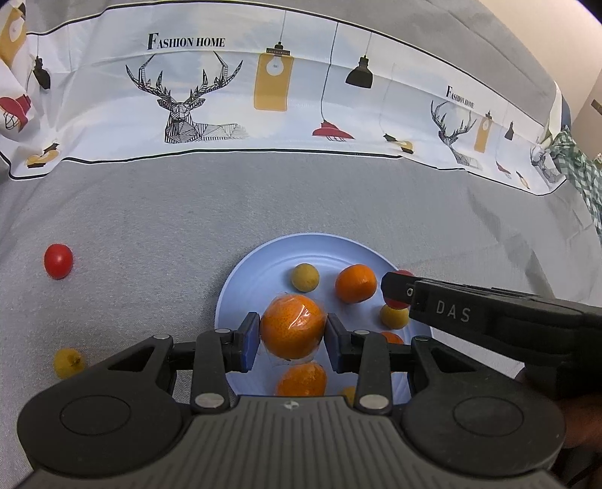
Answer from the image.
For this image, is the camera closer to the spot at (528,280) or not, when compared with the spot at (238,232)? -> No.
If you measured from the camera, would the spot at (130,116) or the spot at (434,376) be closer? Tell me briefly. -> The spot at (434,376), by the look of it.
Judging from the image, how far is the spot at (314,238) from the spot at (130,116)? [cm] Round it. Tell me briefly. -> roughly 36 cm
